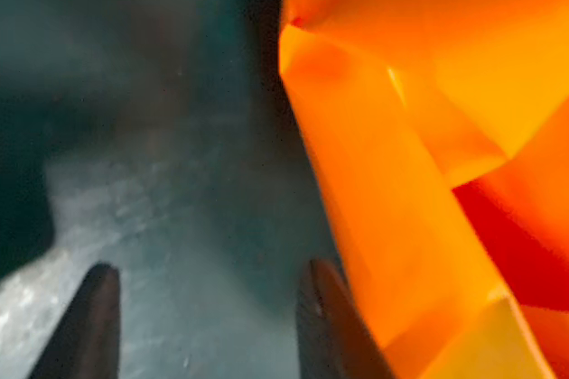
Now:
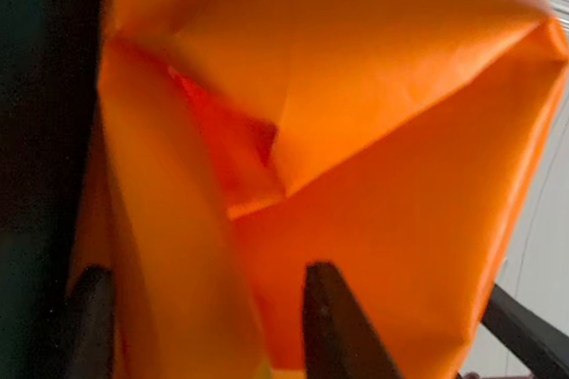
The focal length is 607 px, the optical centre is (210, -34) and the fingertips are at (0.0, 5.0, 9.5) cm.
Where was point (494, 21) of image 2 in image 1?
out of view
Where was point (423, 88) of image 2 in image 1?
out of view
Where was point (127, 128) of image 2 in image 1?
[320, 116]
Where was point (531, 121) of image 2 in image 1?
out of view
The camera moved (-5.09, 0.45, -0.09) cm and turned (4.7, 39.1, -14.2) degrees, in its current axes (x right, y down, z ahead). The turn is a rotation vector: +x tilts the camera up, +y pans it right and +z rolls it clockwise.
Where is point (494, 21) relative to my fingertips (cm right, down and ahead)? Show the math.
Same point in image 1: out of view, so can't triangulate
Depth by eye ≈ 9.8 cm
Right of the camera = (x − centre x) × depth / focal length = (494 − 210) × 9.8 / 607 = 4.6 cm
Down from the camera = (y − centre y) × depth / focal length = (21 − (-34)) × 9.8 / 607 = 0.9 cm
From the fingertips = (right, down, depth) − fingertips = (4.6, 0.9, 9.8) − (0.0, 5.0, 9.5) = (4.6, -4.1, 0.3) cm
Between the fingers? no
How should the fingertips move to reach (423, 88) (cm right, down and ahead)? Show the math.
Same point in image 1: out of view, so can't triangulate
Depth by eye ≈ 9.7 cm
Right of the camera ≈ 3.4 cm
Down from the camera ≈ 1.8 cm
From the fingertips = (right, down, depth) − fingertips = (3.4, 1.8, 9.7) − (0.0, 5.0, 9.5) = (3.4, -3.2, 0.2) cm
Between the fingers? no
